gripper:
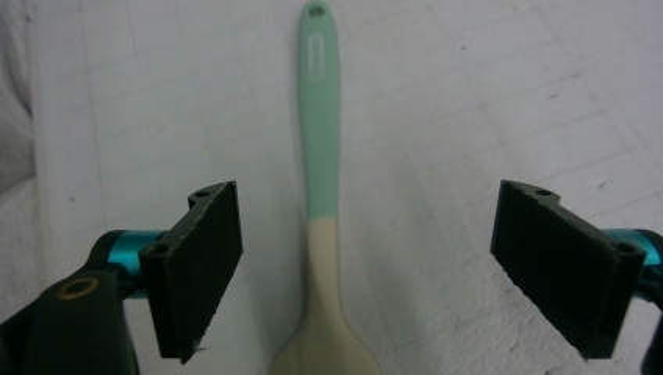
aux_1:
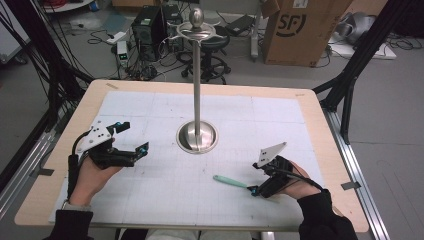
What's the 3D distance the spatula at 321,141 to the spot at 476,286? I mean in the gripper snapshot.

3.3 inches

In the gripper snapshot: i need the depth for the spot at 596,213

5.2 inches

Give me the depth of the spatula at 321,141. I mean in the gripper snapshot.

5.7 inches

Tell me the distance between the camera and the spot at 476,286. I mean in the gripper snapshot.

5.0 inches

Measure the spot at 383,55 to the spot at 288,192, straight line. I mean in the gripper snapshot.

3.1 inches

